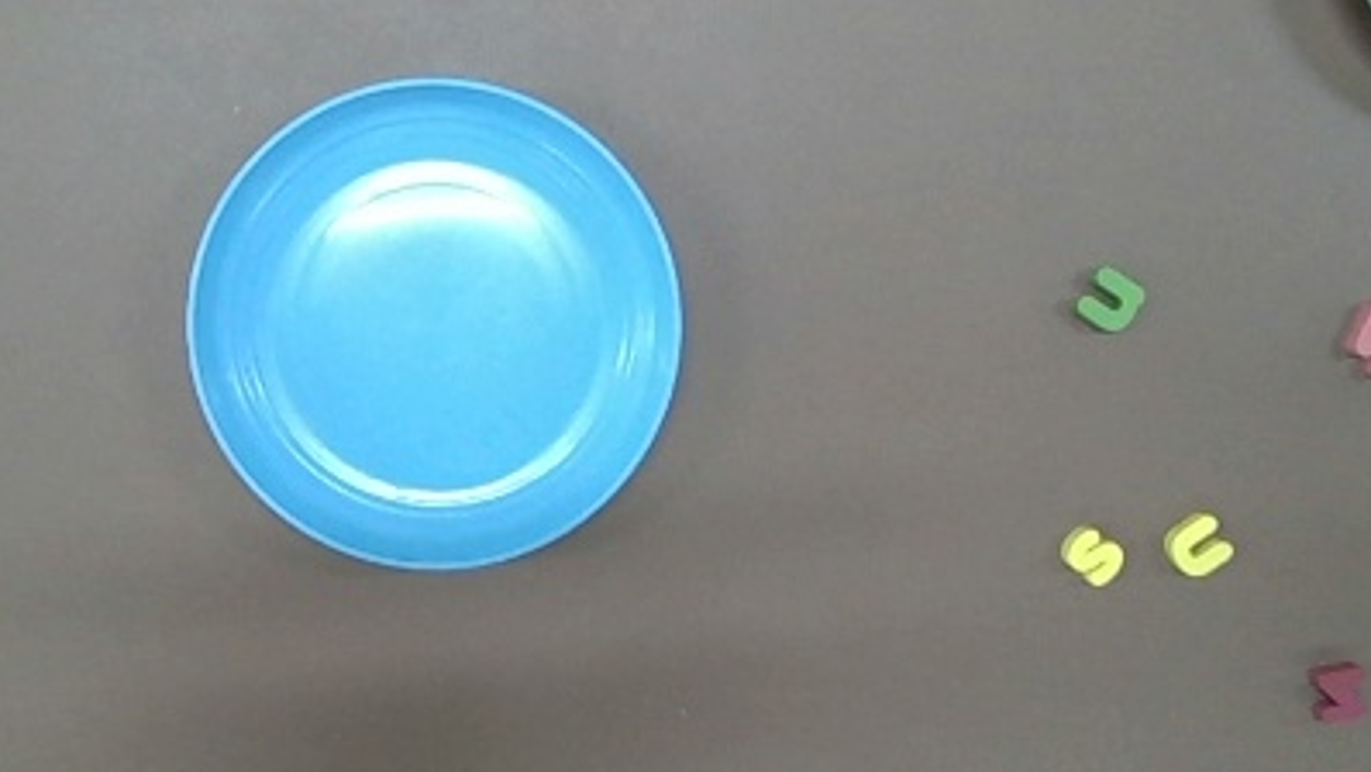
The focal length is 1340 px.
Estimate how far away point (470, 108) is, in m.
0.54
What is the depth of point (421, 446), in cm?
55.7
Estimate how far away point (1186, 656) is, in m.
0.59
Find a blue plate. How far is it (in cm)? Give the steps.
Pixel: (432, 315)
Endpoints: (261, 151), (607, 497)
Size in the image = √((607 − 261)² + (497 − 151)²) = 489 px
Real size ≈ 19.6 cm
Distance = focal length × real size / size in the image = 1340 × 19.6 / 489 = 53.7 cm
